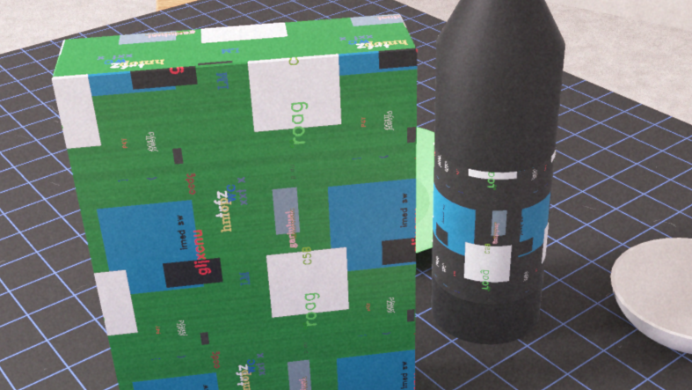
How far are the bowl near (688,294) and the spot at pixel (638,202) from each other? Give it in millimeters. Leave out the unit. 148
Depth estimate for the box near (251,217), please. Give it in millimeters. Leave out the unit. 570
closer to camera: the bowl near (688,294) or the spot at pixel (374,315)? spot at pixel (374,315)
